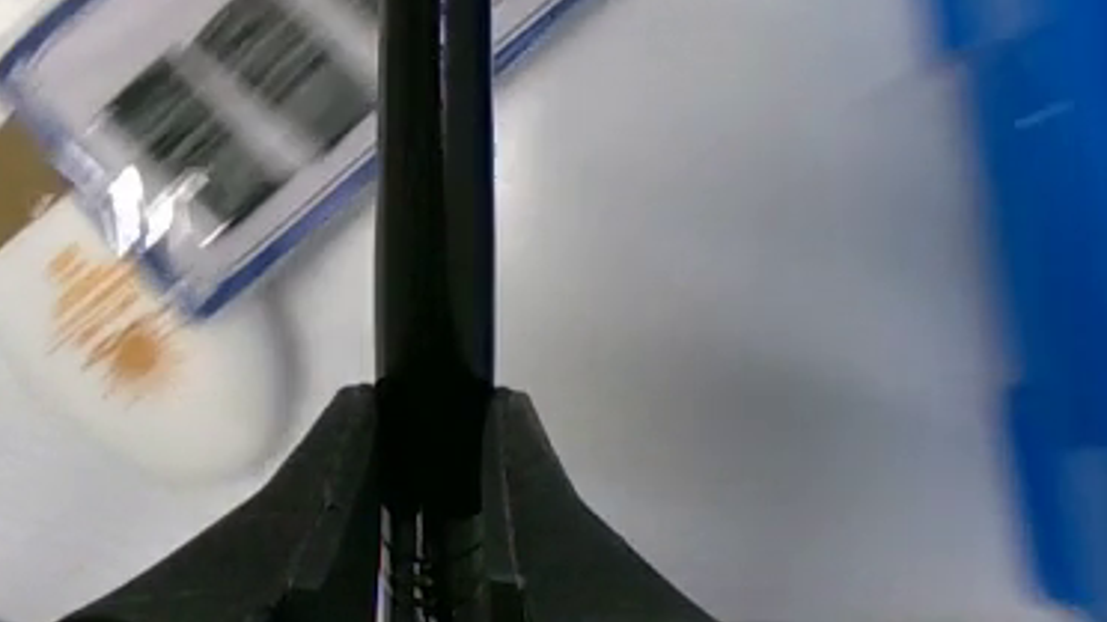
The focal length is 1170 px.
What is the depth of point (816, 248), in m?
0.28
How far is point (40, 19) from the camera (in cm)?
28.8
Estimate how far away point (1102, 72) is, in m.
0.20
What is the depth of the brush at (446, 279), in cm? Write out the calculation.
Actual size: about 1.3 cm
Opposite edges: (376, 279), (492, 279)
Apparent size = 492 - 376 = 116 px
Distance from the camera = focal length * actual size / apparent size = 1170 * 1.3 / 116 = 13.1 cm
